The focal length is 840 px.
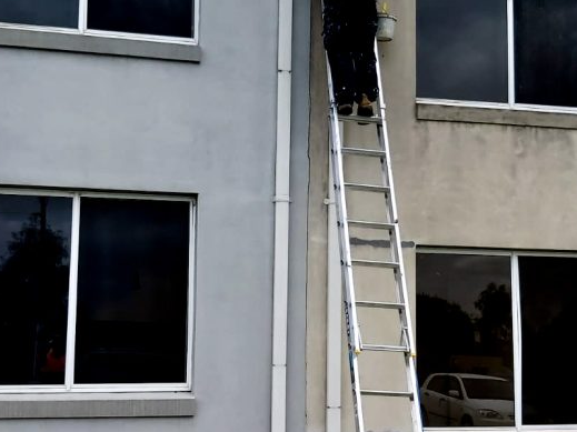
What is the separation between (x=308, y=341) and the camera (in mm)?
6825

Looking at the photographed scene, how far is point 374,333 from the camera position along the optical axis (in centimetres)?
701

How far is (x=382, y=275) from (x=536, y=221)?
155cm

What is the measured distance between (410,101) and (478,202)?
1076 millimetres

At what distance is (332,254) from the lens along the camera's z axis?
691cm

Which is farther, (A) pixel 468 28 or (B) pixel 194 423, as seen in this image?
(A) pixel 468 28

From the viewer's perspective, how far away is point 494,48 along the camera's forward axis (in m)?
8.00

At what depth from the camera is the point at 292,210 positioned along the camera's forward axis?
6.96 metres

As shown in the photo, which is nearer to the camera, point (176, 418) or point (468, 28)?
point (176, 418)

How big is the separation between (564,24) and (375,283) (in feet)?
10.7

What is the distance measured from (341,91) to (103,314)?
261cm

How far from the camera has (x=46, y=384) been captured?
21.4 ft

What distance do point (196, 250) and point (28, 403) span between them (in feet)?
5.71

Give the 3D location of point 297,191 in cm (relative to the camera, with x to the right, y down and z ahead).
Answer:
(7, -20, 700)

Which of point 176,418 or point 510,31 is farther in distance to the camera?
point 510,31

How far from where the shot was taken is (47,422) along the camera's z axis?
20.8 ft

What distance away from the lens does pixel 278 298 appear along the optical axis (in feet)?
22.2

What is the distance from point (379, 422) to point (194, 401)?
1565mm

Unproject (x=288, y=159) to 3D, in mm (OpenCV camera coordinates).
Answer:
(0, -469, 6943)

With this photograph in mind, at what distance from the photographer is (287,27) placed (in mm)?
7111

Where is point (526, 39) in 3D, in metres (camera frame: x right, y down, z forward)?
(2.27, -1.69, 8.06)
